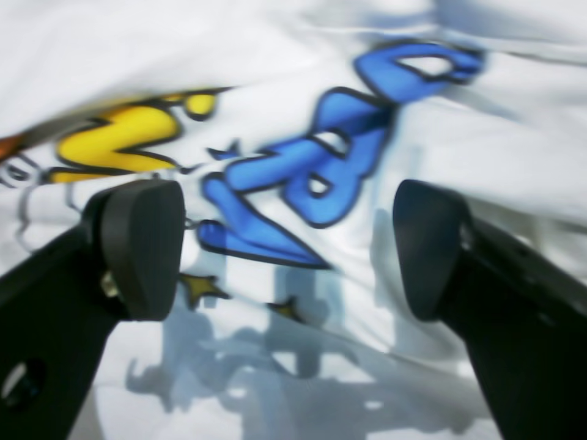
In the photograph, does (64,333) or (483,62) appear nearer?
(64,333)

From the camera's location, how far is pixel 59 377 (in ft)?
0.255

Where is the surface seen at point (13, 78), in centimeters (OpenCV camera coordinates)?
(-15.5, -7.9, 19.0)

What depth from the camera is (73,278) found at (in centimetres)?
8.2

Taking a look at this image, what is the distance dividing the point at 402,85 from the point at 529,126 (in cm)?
6.8

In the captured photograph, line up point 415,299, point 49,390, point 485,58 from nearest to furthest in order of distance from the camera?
point 49,390, point 415,299, point 485,58

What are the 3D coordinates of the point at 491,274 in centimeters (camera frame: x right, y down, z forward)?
(4.7, 1.3, 7.7)

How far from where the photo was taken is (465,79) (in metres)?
0.156

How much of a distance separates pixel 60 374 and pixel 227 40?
160 millimetres

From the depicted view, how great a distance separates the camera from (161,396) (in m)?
0.177

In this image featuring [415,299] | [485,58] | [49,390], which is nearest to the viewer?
[49,390]

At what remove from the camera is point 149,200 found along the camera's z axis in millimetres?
99

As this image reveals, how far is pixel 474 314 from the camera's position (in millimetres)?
84

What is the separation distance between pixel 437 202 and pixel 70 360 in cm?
10.3

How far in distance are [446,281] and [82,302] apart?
0.094 m

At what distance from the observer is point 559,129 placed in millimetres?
159

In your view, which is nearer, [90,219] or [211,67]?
[90,219]

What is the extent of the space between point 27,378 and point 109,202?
1.68 inches

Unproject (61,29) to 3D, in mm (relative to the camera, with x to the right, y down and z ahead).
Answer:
(-127, -105, 187)

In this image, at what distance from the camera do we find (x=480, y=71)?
6.13 inches

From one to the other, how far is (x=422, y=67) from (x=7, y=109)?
22.0 cm

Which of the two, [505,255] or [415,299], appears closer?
[505,255]

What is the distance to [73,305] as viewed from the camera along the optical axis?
8.2 centimetres
